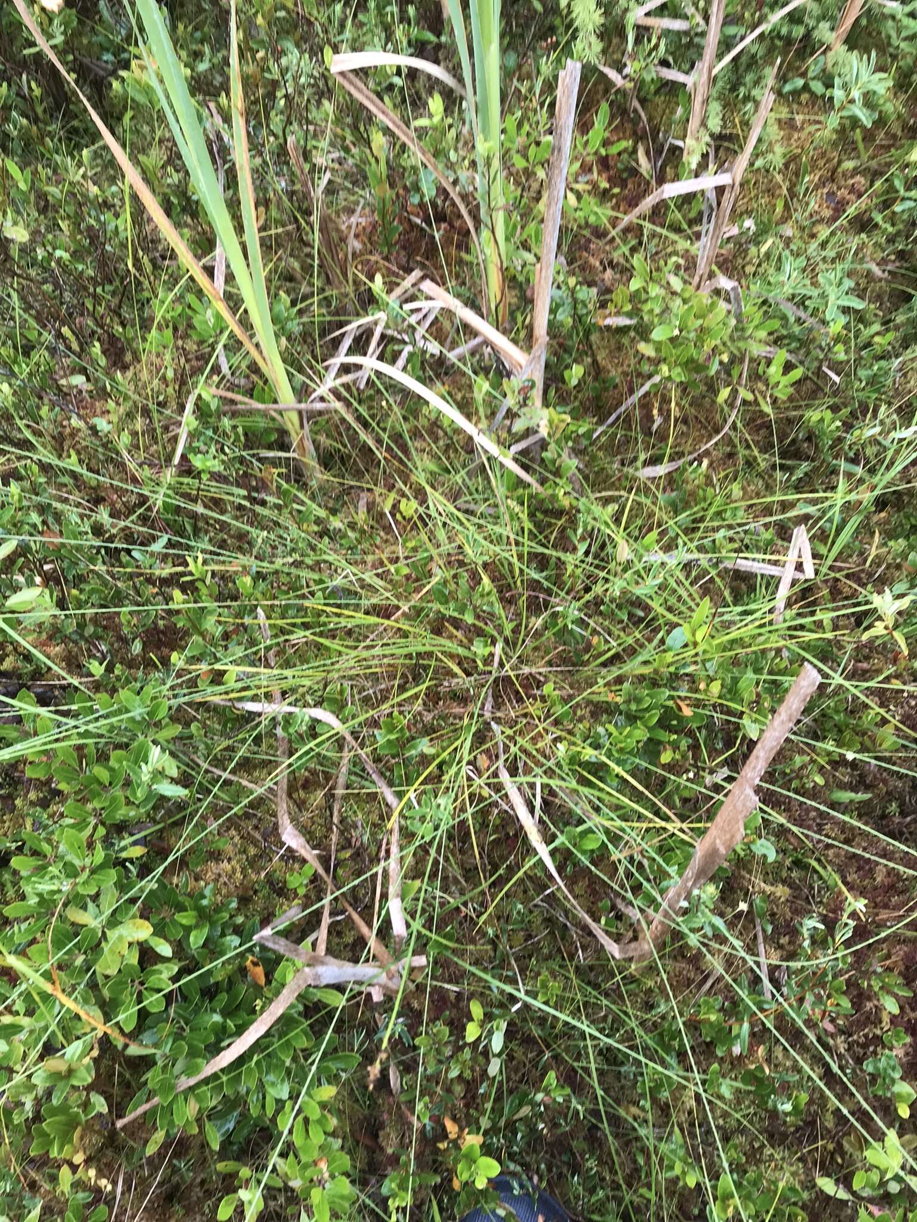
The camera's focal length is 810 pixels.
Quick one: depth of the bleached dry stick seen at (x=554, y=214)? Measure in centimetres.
76.3 centimetres
